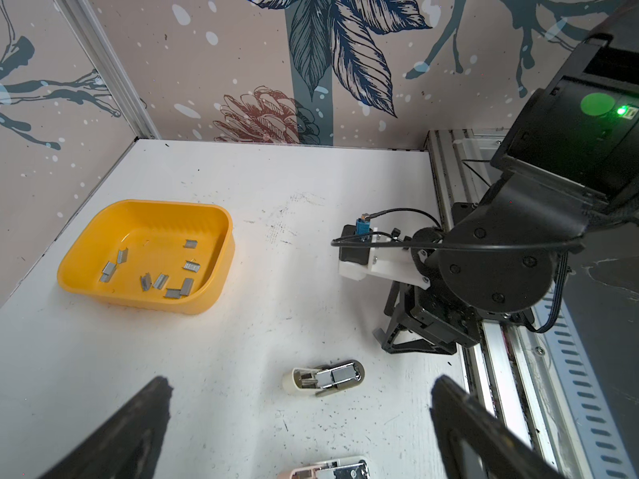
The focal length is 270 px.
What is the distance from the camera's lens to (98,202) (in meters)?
0.533

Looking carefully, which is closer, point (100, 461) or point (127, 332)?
point (100, 461)

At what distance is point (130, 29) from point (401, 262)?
2.195ft

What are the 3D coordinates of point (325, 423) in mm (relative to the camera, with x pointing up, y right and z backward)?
(-200, 6, -320)

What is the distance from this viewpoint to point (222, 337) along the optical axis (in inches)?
14.76

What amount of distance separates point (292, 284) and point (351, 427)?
18.8cm

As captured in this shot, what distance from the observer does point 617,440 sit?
31.2 cm

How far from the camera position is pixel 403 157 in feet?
1.906

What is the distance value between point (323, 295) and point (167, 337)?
0.764ft

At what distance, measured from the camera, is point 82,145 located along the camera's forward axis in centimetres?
54.7

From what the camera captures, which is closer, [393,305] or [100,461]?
[100,461]

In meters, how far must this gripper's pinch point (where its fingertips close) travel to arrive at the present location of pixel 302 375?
0.235

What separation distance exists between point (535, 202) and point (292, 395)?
30.8 cm

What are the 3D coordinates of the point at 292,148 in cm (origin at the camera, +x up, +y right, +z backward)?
(19.6, -6.5, -61.2)

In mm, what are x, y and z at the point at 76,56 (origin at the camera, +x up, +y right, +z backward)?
(356, -506, -513)

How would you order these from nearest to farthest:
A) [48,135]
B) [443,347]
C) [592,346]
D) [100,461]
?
1. [100,461]
2. [443,347]
3. [592,346]
4. [48,135]

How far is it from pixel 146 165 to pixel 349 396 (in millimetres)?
613

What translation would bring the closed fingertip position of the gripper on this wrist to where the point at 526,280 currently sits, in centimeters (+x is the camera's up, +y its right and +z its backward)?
(2.8, 12.5, -6.8)

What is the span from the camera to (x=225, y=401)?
33.2 centimetres

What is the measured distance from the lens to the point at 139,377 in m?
0.347

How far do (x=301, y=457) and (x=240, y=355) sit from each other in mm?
132

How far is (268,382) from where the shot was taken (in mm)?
344

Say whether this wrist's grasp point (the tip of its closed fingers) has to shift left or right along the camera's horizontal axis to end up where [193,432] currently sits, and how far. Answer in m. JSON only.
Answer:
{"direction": "left", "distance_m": 0.142}

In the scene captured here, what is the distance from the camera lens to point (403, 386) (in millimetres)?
342

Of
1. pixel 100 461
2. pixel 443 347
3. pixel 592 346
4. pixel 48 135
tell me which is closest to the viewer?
pixel 100 461

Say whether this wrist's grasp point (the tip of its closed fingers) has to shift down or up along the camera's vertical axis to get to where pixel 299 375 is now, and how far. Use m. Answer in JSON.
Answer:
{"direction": "down", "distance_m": 0.087}

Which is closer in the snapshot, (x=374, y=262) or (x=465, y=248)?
(x=465, y=248)
